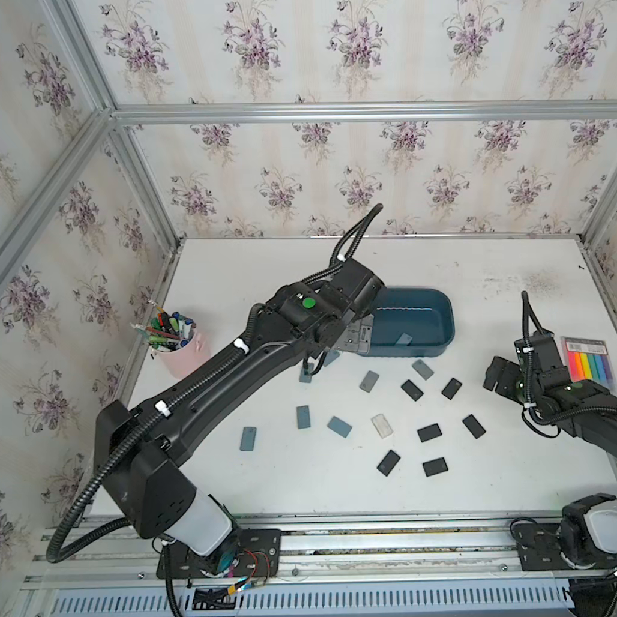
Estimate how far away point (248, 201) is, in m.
1.162
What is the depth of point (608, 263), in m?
1.196
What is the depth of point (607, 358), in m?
0.976
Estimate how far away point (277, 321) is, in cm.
50.6
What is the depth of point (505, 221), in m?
1.236
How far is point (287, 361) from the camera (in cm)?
50.7
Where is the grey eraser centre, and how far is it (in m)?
(370, 378), 0.950 m
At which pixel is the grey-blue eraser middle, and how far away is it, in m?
(340, 428), 0.881 m
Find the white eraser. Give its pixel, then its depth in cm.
(379, 422), 88.5 cm
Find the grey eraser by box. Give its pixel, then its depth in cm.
(422, 370), 96.4 cm
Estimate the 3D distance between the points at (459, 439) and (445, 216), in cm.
61.1
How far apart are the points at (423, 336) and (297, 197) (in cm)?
49.2
